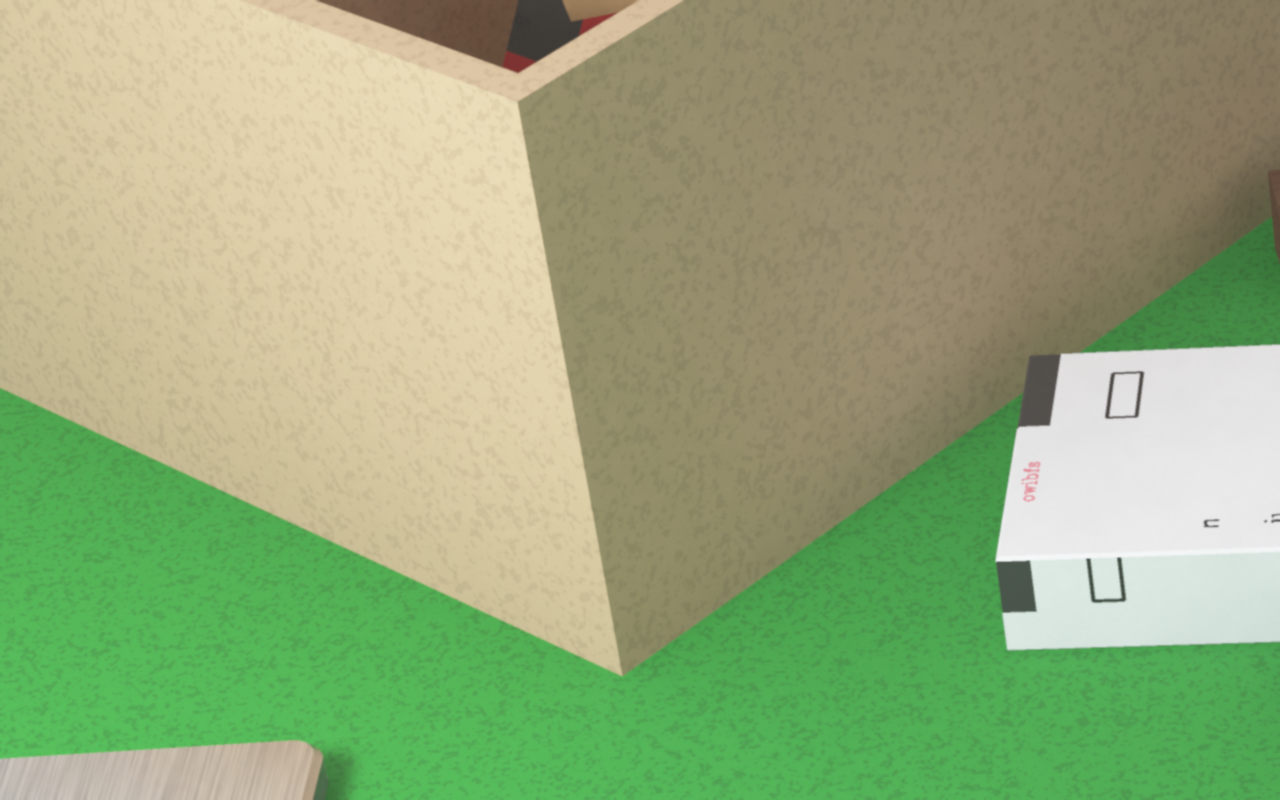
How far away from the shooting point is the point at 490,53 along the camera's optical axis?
156.5 centimetres

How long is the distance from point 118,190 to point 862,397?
0.209m

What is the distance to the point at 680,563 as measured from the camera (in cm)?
130.8

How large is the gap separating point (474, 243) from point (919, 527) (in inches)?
6.29

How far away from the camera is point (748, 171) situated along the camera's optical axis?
128.2 centimetres

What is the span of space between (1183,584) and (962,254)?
0.130 m

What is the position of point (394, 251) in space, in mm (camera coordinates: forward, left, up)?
(1285, 62, 38)

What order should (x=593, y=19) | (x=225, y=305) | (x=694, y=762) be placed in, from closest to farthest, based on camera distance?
(x=694, y=762)
(x=225, y=305)
(x=593, y=19)

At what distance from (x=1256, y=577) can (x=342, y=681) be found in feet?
0.785

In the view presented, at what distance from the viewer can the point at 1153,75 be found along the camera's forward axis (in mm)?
1390

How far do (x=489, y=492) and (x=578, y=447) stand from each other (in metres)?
0.048

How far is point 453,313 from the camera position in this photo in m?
1.280

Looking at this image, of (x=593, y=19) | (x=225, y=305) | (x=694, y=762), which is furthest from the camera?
(x=593, y=19)

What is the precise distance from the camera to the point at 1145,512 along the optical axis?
1280mm

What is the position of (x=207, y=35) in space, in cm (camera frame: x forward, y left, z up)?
(130.0, 11.1, 9.3)

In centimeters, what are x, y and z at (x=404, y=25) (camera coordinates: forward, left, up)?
(153.5, 7.1, 11.3)

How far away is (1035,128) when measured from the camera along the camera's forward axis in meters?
1.360

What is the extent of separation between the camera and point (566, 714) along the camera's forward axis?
1.294m

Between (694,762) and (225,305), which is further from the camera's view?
(225,305)

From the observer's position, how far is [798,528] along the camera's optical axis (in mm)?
1338

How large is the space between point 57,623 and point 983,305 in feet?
0.863

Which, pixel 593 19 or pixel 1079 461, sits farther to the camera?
pixel 593 19
